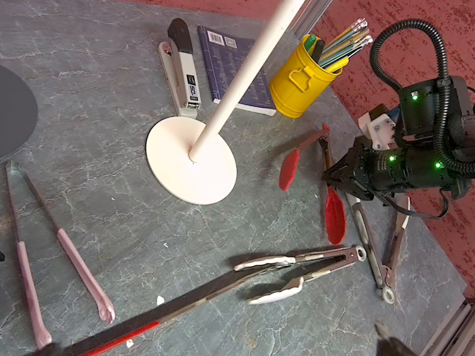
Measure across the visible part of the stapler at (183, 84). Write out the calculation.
Physical size ≈ 14.4 cm
Opposite edges: (169, 26), (192, 117)
Size in pixels = sqrt((192 - 169)^2 + (117 - 26)^2) = 94 px
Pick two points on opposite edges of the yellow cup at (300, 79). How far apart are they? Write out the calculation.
Physical size ≈ 8.3 cm
Opposite edges: (284, 64), (318, 95)
Size in pixels = sqrt((318 - 284)^2 + (95 - 64)^2) = 46 px
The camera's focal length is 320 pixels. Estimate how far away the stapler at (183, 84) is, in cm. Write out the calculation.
Depth = focal length * physical size / size in pixels = 320 * 14.4 / 94 = 49.0 cm
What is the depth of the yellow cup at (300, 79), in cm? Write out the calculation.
Depth = focal length * physical size / size in pixels = 320 * 8.3 / 46 = 57.7 cm
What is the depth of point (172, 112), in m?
0.49
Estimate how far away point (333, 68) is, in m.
0.58
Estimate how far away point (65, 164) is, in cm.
36.5
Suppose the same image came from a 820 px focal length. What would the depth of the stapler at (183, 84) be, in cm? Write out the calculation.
Depth = focal length * physical size / size in pixels = 820 * 14.4 / 94 = 125.6 cm
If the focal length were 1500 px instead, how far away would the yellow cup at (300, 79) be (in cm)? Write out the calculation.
Depth = focal length * physical size / size in pixels = 1500 * 8.3 / 46 = 270.7 cm
